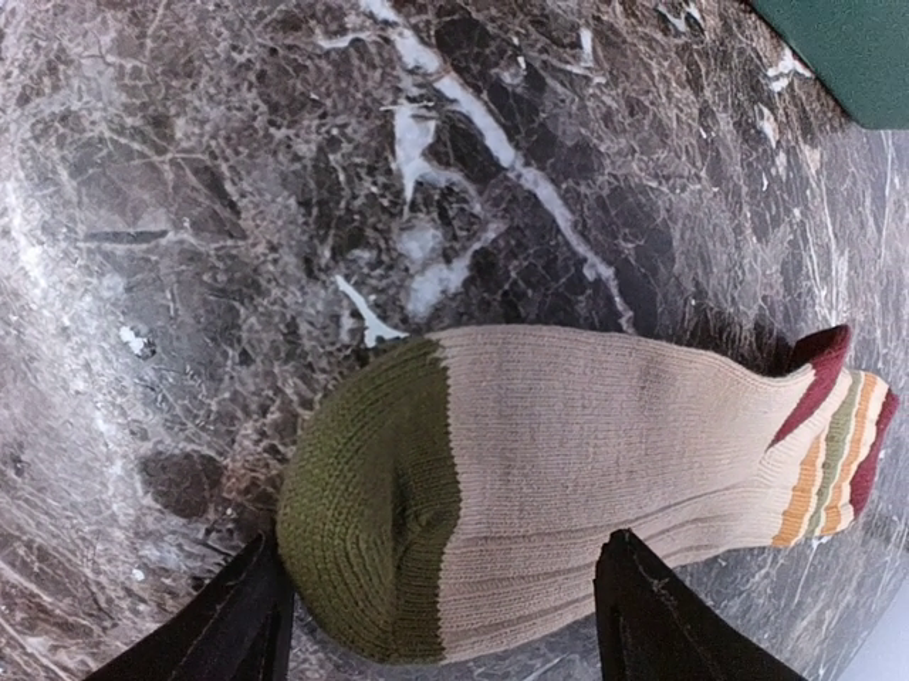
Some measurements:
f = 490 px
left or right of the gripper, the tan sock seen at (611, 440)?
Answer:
right
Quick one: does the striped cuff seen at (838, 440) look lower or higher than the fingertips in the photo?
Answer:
higher
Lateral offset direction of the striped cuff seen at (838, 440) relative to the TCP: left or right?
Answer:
right
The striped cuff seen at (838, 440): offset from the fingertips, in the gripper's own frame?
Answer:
right: 18.4 centimeters, down: 2.9 centimeters and forward: 7.3 centimeters
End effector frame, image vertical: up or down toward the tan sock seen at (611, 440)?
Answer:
up
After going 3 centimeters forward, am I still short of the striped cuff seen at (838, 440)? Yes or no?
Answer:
yes
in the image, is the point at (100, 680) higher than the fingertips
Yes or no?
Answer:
no
